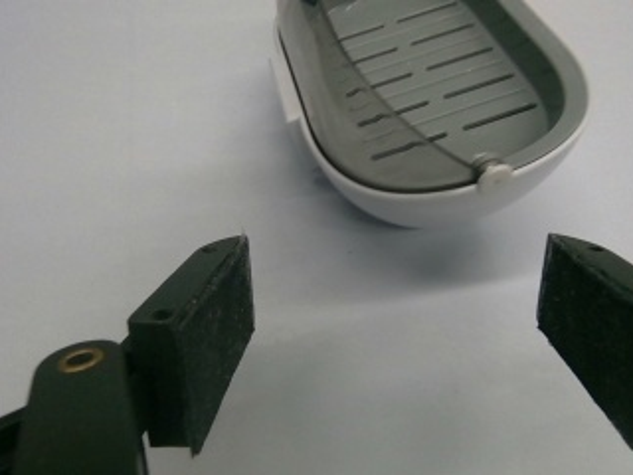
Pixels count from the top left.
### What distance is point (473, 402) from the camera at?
0.124 m

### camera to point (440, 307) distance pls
0.142 m

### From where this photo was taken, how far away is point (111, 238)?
0.152 m

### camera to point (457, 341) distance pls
0.135 m

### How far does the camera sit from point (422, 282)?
0.147 m

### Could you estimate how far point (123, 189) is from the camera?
0.164 m

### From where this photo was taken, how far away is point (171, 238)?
0.153 m

